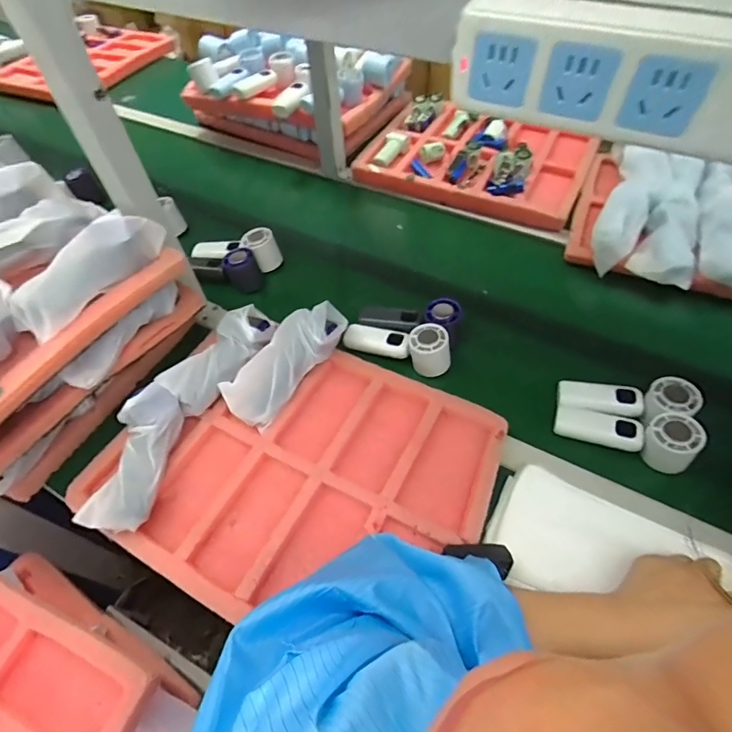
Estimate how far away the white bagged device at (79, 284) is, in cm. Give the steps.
Edges: (19, 330), (159, 224)
Actual span: about 20.3 cm
Apparent span = sqrt((159 - 19)^2 + (330 - 224)^2) = 176 px
Focal length: about 440 px
Depth = focal length * actual span / apparent span = 440 * 20.3 / 176 = 50.8 cm
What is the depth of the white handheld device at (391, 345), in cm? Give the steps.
Edges: (342, 343), (449, 343)
Actual span: about 15.5 cm
Apparent span = 449 - 342 = 107 px
Depth = focal length * actual span / apparent span = 440 * 15.5 / 107 = 63.7 cm
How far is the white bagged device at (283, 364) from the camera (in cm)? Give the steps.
Edges: (232, 414), (337, 309)
Actual span: about 19.8 cm
Apparent span = sqrt((337 - 232)^2 + (414 - 309)^2) = 148 px
Depth = focal length * actual span / apparent span = 440 * 19.8 / 148 = 58.9 cm
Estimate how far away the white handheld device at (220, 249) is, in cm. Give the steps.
Edges: (195, 267), (278, 246)
Actual span: about 15.1 cm
Apparent span = sqrt((278 - 195)^2 + (267 - 246)^2) = 86 px
Depth = focal length * actual span / apparent span = 440 * 15.1 / 86 = 77.3 cm
